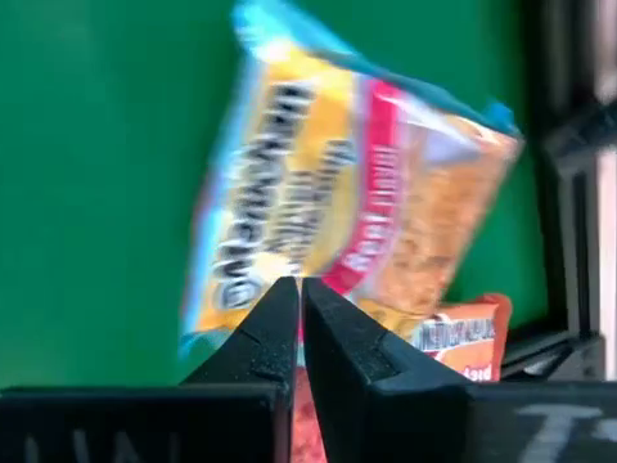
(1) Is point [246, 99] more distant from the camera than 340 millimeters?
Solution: no
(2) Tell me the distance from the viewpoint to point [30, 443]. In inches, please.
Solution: 1.3
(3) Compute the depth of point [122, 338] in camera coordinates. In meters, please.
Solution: 0.220
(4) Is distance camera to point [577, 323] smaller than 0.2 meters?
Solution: no
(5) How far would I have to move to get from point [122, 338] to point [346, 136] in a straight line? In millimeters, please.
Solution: 162
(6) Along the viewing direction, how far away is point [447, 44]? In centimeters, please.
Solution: 17.7
